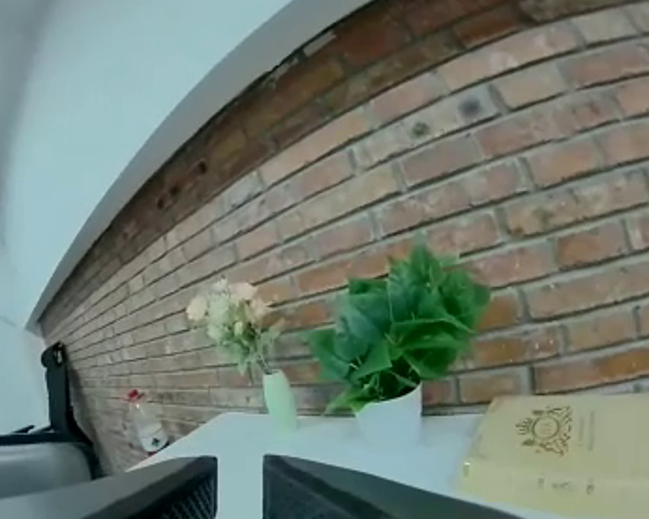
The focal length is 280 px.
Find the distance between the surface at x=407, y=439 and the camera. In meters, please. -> 0.360 m or so.
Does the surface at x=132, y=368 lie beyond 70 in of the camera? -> No
